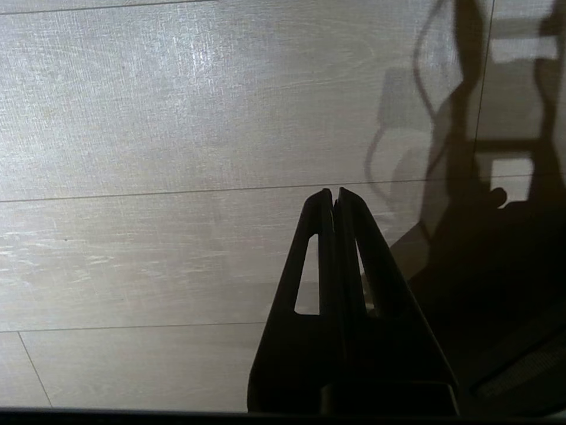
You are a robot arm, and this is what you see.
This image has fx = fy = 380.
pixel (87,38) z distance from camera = 0.399m
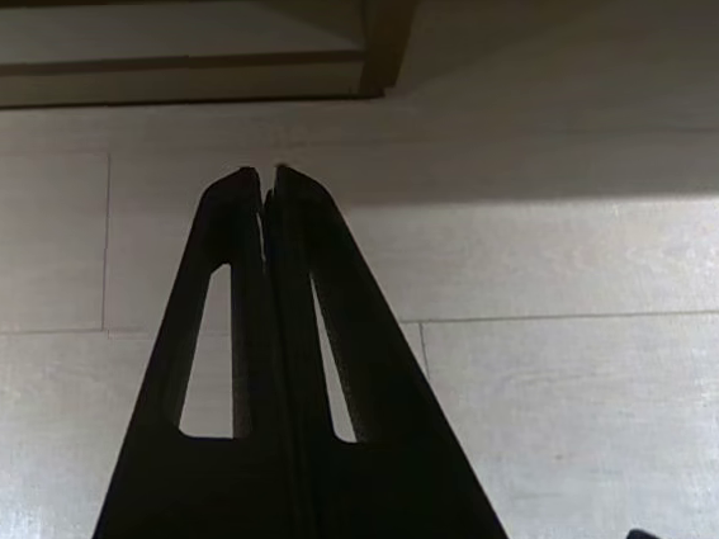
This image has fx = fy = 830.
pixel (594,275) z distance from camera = 0.824m
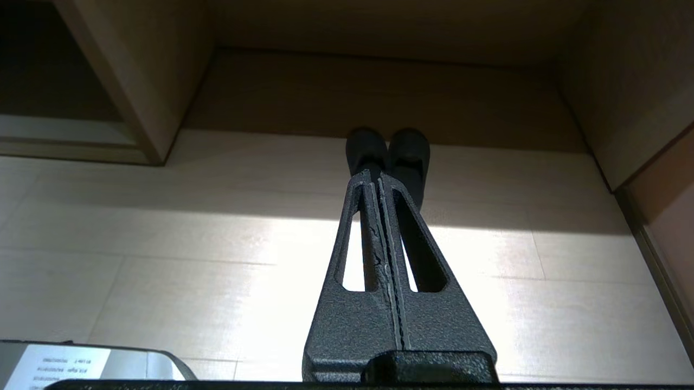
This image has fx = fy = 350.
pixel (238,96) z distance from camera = 1.056m
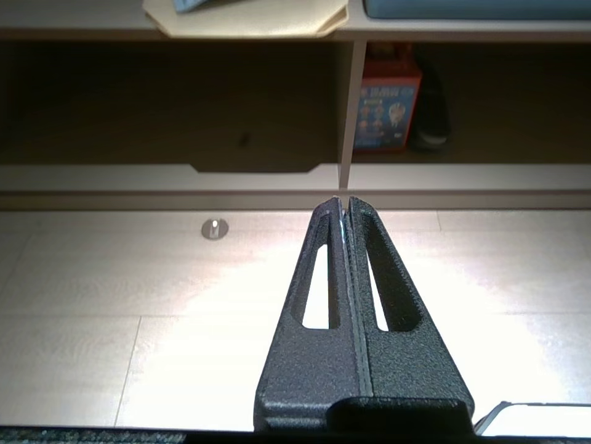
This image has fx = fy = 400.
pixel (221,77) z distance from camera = 1.075m
